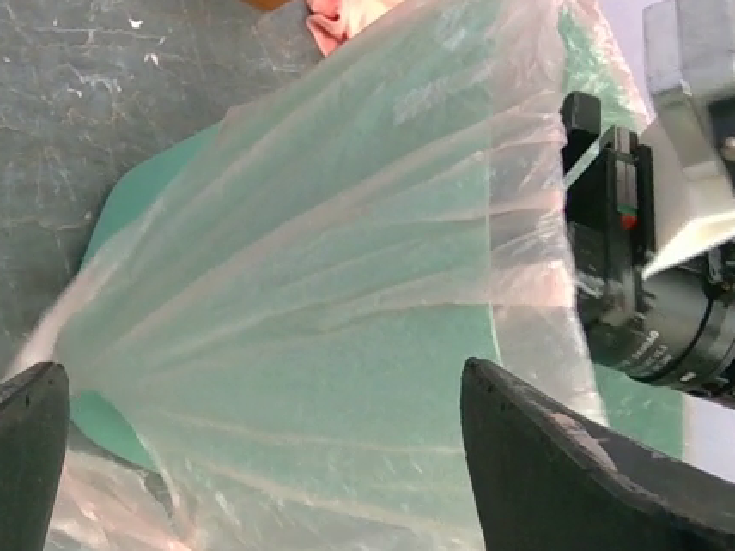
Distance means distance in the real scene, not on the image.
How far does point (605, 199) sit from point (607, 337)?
0.046m

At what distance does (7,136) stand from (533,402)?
1.149 feet

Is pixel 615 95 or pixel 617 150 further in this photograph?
pixel 615 95

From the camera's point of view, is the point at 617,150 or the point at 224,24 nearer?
the point at 617,150

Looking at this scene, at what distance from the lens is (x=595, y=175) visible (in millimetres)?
259

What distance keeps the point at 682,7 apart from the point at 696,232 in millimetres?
65

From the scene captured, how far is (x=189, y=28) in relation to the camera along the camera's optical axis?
510 mm

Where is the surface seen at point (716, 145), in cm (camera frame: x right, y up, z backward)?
(9.4, 3.5, -21.5)

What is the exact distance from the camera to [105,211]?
41.7cm

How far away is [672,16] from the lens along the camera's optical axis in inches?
8.67

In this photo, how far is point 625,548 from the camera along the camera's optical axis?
8.4 centimetres

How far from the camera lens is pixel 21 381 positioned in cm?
12.2

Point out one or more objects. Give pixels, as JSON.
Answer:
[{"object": "bin", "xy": [127, 194]}, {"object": "bag", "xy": [339, 285]}]

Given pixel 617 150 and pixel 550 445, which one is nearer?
pixel 550 445

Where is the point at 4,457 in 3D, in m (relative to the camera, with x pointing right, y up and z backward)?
(-0.055, -0.028, -0.105)

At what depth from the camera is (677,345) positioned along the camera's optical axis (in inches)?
10.67

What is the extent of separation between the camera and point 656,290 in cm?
26.3

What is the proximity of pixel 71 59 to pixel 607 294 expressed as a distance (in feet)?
1.100
